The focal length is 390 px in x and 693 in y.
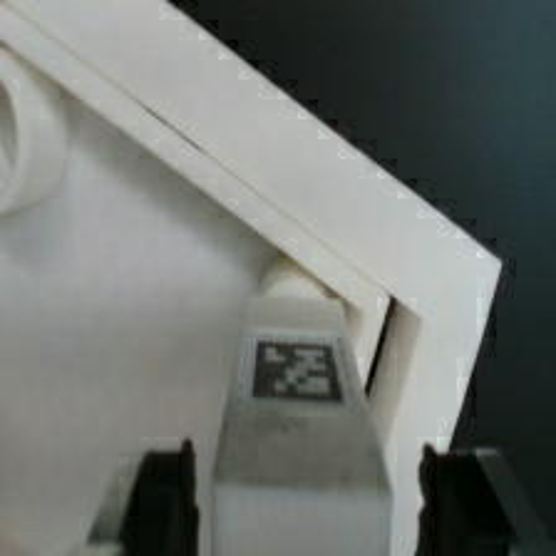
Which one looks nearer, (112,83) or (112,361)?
(112,83)

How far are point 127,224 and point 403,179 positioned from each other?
0.359ft

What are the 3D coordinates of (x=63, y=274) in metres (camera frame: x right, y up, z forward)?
(-0.089, 0.000, 0.160)

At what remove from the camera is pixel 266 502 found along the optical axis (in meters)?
0.06

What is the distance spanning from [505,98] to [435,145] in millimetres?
27

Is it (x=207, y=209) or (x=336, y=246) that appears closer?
(x=336, y=246)

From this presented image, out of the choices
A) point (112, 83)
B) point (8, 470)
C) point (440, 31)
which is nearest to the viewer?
point (112, 83)

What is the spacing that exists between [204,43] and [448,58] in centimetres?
9.0

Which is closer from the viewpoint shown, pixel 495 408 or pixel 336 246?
pixel 336 246

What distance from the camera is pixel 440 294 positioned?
0.13m

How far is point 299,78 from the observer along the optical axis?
0.15 m

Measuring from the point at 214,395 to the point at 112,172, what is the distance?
64 millimetres

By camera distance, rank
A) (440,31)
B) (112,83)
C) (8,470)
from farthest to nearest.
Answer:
(8,470)
(440,31)
(112,83)

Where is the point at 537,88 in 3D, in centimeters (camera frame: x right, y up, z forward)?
(9.6, 3.9, 14.8)

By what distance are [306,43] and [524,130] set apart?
8.5cm

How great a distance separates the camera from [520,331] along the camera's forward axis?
158mm

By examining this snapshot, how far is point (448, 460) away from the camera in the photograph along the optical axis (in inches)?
3.16

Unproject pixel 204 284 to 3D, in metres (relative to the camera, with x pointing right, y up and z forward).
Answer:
(-0.031, -0.002, 0.158)

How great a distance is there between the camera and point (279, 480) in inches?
2.44

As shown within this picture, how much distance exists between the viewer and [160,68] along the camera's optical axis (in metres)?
0.12

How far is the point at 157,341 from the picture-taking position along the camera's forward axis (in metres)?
0.16

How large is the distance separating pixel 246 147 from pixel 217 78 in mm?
15

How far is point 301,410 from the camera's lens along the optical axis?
7.5cm
